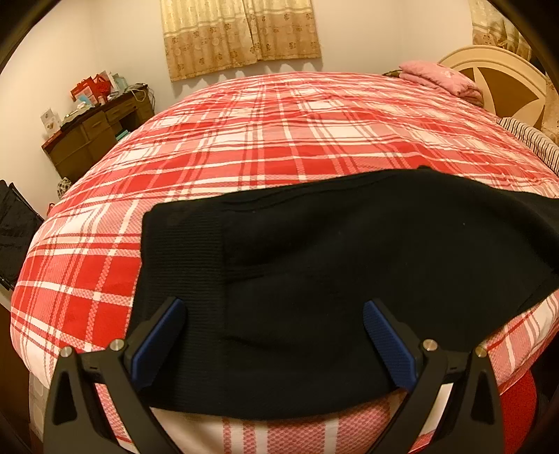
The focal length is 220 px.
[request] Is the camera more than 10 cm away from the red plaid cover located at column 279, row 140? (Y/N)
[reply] Y
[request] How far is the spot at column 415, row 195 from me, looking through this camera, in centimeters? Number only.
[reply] 14.2
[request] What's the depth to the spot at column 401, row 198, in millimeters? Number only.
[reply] 142
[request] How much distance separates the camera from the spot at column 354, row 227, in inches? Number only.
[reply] 5.1
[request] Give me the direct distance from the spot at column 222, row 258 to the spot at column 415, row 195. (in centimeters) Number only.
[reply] 15.1
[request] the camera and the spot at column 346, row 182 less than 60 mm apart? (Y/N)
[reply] N
